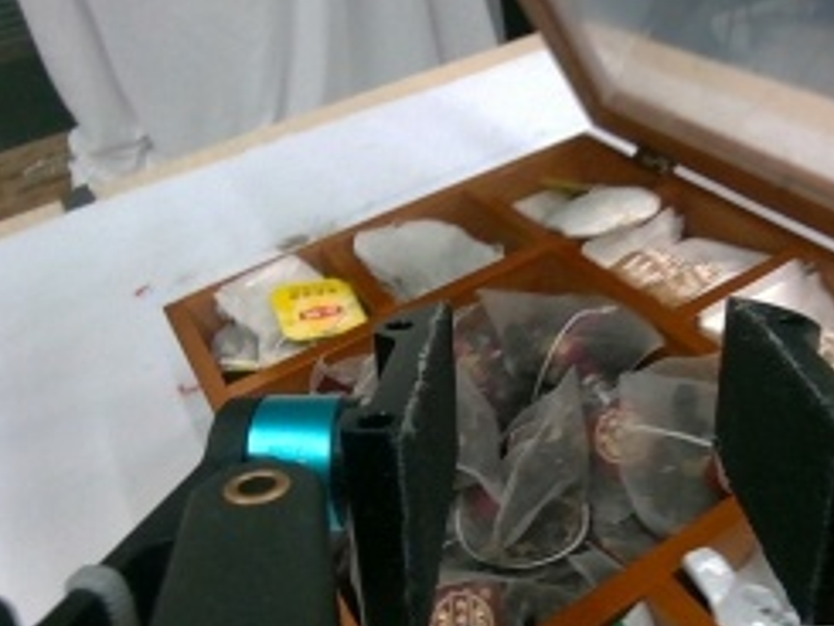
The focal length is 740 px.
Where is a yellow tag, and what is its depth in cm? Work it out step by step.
Position in the image: (318, 307)
Endpoints: (278, 314), (359, 304)
Span in the image = √((359 − 278)² + (314 − 304)²) = 82 px
True span ≈ 2.7 cm
Depth = focal length × true span ÷ span in the image = 740 × 2.7 ÷ 82 = 24.4 cm
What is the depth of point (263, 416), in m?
0.086
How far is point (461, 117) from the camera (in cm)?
49.2
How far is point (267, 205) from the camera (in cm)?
43.1
